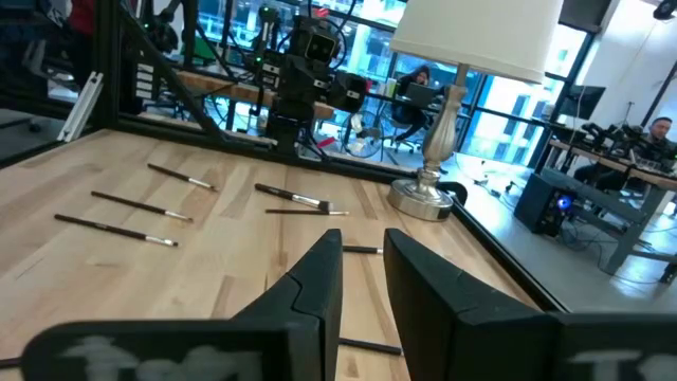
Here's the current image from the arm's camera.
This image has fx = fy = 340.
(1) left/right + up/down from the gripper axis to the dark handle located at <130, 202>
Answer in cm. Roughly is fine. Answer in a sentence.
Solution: You'd move 28 cm left and 12 cm down.
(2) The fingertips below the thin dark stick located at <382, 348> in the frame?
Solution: No.
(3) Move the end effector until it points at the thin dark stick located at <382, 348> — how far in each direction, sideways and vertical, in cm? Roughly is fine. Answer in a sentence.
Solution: Jog 3 cm right and 20 cm down.
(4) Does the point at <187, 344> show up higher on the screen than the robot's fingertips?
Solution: No.
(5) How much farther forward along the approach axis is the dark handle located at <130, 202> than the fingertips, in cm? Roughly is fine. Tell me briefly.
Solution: About 32 cm along the axis.
